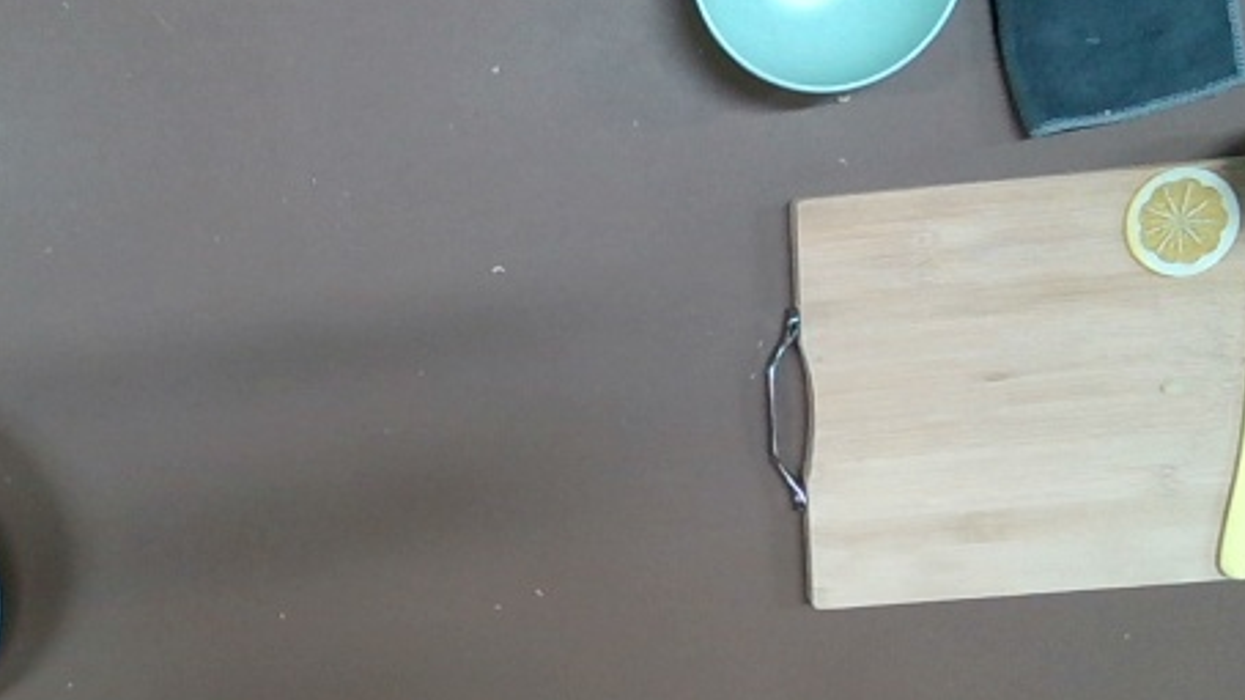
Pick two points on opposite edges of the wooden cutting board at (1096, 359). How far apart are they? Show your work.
Physical size ≈ 23.6 cm
Edge pixels: (1083, 174), (1112, 585)
Apparent size = √((1112 - 1083)² + (585 - 174)²) = 412 px
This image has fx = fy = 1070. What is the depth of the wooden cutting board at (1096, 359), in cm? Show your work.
Depth = focal length × physical size / apparent size = 1070 × 23.6 / 412 = 61.3 cm
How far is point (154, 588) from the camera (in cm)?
64.0
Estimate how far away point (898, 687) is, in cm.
63.2
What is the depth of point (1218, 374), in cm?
58.0
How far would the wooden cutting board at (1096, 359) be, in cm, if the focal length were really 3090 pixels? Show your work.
Depth = focal length × physical size / apparent size = 3090 × 23.6 / 412 = 177.0 cm
